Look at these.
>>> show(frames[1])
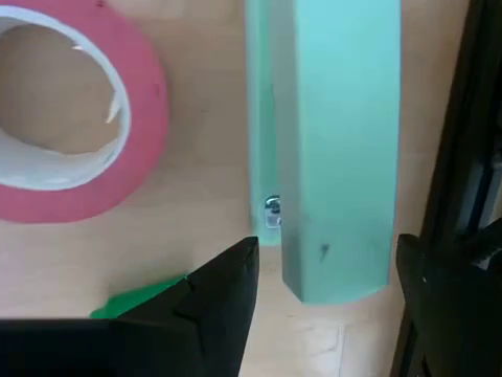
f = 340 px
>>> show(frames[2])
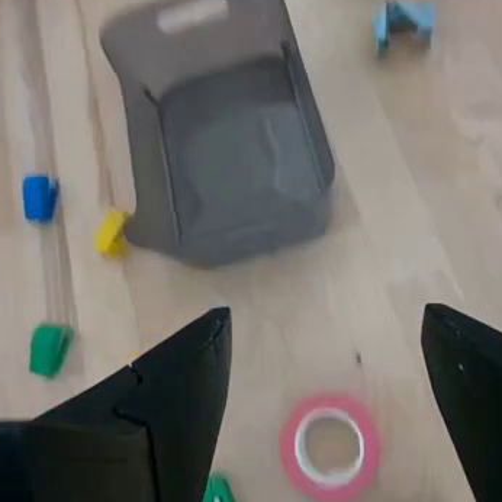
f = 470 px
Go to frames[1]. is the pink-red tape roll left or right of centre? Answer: Left
